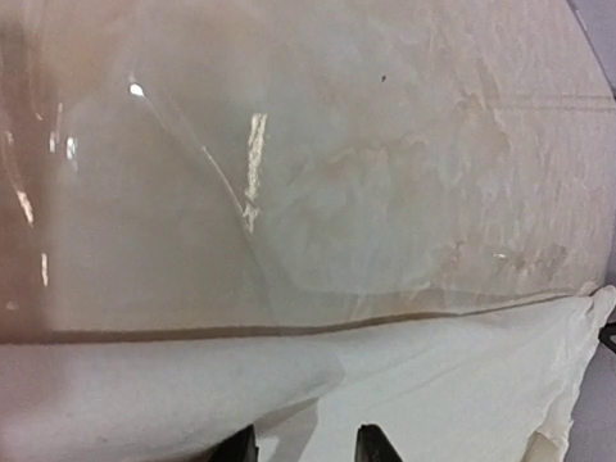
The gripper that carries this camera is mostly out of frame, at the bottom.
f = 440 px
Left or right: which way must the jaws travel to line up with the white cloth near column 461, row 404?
right
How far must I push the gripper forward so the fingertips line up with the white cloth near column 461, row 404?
approximately 2.6 inches
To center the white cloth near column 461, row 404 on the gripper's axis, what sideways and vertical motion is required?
right by 2.9 inches, then down by 2.7 inches
